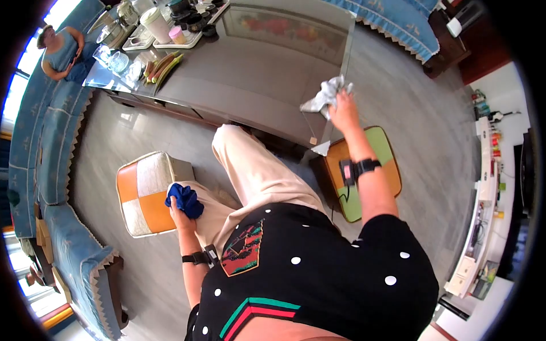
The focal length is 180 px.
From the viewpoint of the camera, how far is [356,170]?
0.405 metres

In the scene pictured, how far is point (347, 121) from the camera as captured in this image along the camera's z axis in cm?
42.7

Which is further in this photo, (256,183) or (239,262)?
(256,183)

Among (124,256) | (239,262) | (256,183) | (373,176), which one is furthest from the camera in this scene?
(124,256)

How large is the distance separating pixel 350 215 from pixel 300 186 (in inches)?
12.18

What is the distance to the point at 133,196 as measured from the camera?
0.579 m

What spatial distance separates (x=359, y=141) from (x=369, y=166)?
0.068m

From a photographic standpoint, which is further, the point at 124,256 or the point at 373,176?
the point at 124,256

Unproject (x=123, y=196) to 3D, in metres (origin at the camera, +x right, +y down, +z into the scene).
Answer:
(-0.689, 0.120, 0.587)

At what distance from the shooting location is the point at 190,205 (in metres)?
0.461

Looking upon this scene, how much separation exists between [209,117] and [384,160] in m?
0.744

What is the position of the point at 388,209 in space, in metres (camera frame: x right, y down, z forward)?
(0.255, 0.083, 0.321)

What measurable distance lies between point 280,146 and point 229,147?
1.056ft

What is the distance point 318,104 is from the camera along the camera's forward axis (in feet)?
1.619

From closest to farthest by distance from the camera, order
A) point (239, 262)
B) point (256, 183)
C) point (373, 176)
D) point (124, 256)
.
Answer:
point (239, 262), point (373, 176), point (256, 183), point (124, 256)

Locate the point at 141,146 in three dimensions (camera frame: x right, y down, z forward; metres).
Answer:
(-0.911, -0.172, 0.970)

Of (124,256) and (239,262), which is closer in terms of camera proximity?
(239,262)

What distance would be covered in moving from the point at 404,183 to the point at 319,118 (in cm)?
103.0

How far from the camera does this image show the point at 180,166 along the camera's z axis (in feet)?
3.141

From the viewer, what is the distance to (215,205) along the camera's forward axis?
22.72 inches

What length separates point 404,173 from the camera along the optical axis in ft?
3.451

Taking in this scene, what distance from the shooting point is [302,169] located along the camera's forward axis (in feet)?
3.200

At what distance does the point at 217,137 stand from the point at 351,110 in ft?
1.352
